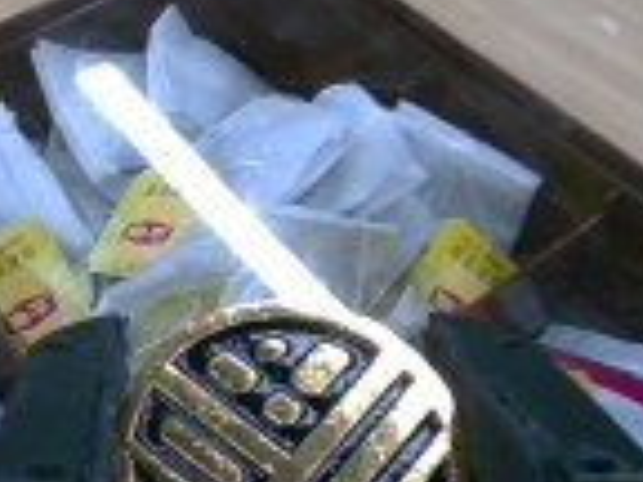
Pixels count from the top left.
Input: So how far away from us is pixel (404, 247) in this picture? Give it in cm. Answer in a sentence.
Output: Judging by eye, pixel (404, 247) is 22.0 centimeters from the camera.
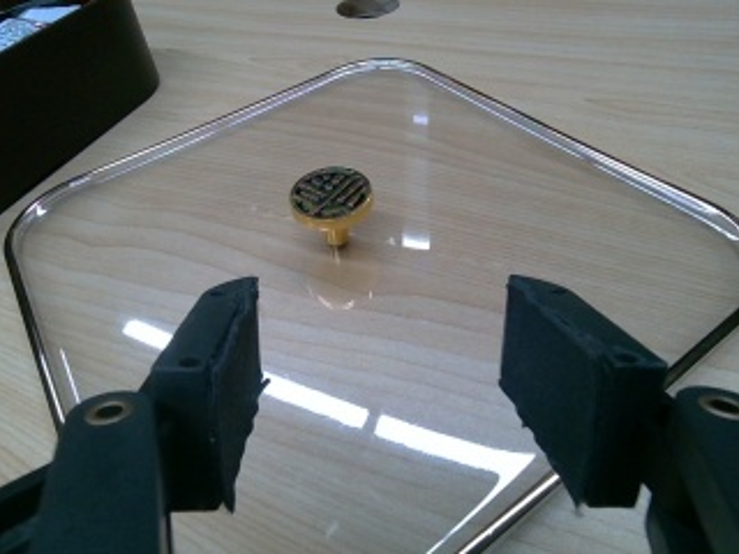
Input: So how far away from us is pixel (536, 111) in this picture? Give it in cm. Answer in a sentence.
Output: Judging by eye, pixel (536, 111) is 27.8 centimeters from the camera.
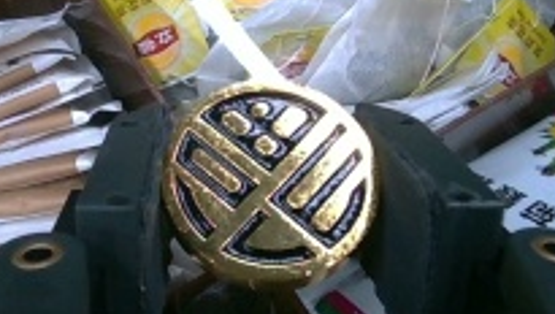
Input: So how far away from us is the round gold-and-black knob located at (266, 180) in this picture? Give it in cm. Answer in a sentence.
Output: Judging by eye, the round gold-and-black knob located at (266, 180) is 8.8 centimeters from the camera.
